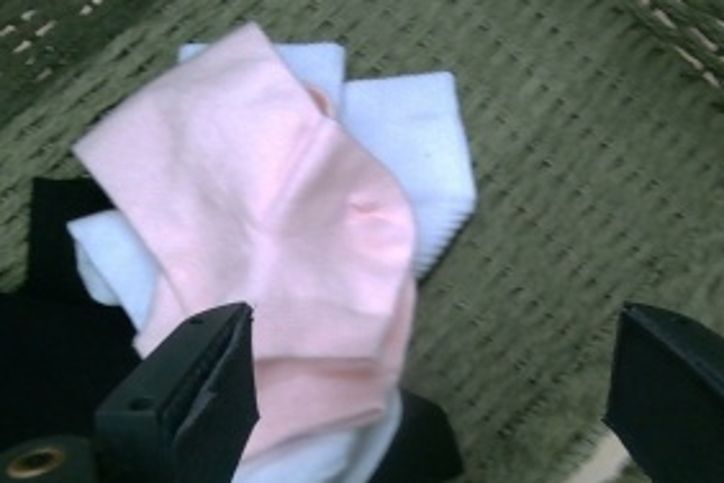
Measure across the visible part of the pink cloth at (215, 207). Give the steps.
Real size ≈ 13.6 cm
Endpoints: (123, 104), (384, 395)
Size in the image = √((384 − 123)² + (395 − 104)²) = 391 px
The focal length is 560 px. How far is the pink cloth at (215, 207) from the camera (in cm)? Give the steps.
Depth = focal length × real size ÷ size in the image = 560 × 13.6 ÷ 391 = 19.5 cm
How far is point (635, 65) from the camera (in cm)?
26.1
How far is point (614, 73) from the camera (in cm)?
26.0
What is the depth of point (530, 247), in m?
0.241
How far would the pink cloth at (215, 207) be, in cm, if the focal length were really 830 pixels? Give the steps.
Depth = focal length × real size ÷ size in the image = 830 × 13.6 ÷ 391 = 28.9 cm
